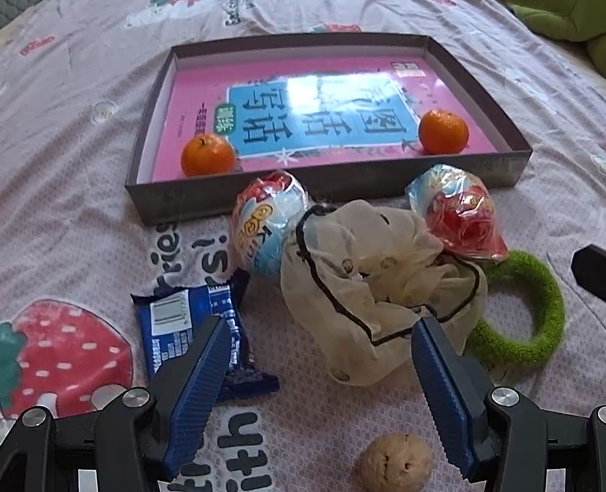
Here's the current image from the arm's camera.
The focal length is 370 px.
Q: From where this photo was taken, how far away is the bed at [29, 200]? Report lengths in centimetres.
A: 24.8cm.
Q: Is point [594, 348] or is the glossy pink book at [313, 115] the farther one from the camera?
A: The glossy pink book at [313, 115].
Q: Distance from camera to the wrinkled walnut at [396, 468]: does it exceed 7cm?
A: Yes.
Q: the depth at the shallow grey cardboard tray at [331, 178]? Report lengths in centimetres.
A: 23.9cm.
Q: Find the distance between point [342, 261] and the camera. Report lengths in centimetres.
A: 15.4cm.
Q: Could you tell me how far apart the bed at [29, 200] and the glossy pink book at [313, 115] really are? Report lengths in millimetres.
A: 257mm.
